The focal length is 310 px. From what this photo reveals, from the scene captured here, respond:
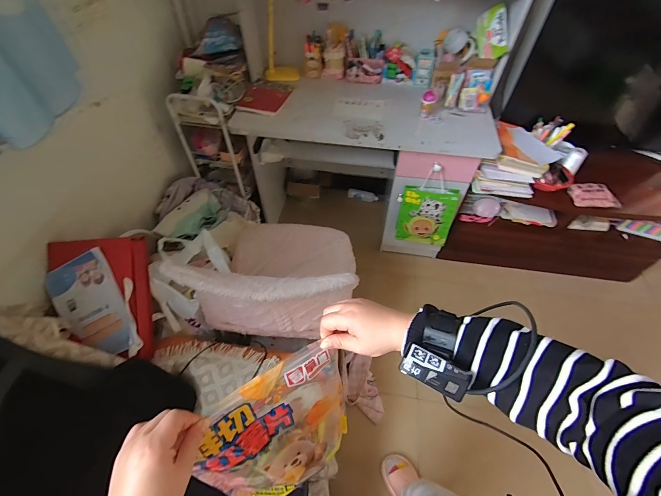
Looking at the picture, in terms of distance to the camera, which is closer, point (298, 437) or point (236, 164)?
point (298, 437)

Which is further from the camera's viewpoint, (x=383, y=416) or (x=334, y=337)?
(x=383, y=416)

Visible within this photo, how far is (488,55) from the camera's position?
1128 mm

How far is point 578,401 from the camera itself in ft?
0.907

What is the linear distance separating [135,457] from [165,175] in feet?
4.271

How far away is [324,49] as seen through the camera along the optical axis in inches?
52.02

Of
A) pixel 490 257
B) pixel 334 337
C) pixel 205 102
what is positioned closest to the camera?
pixel 334 337

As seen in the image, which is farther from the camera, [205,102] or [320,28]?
[320,28]

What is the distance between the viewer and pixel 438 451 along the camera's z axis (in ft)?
3.657

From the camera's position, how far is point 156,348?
0.970 metres

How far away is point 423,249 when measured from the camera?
166.2 centimetres

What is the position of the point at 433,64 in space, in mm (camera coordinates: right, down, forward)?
(406, -722, 1240)

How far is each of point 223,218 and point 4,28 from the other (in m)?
0.849

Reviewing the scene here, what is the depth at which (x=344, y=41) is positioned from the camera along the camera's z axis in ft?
4.227

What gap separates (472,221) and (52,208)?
156.8cm

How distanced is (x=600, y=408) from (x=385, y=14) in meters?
1.433

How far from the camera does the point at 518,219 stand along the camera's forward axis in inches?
57.93

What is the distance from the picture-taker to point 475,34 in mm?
1131

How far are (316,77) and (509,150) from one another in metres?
0.834

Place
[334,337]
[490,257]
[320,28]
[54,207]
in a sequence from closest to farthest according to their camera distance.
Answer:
[334,337] → [54,207] → [320,28] → [490,257]

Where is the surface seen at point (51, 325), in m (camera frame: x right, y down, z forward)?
(-0.721, 0.199, 0.811)

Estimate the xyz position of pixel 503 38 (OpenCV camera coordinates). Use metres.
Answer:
(0.590, -0.715, 1.071)

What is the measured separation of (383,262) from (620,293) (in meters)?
1.205
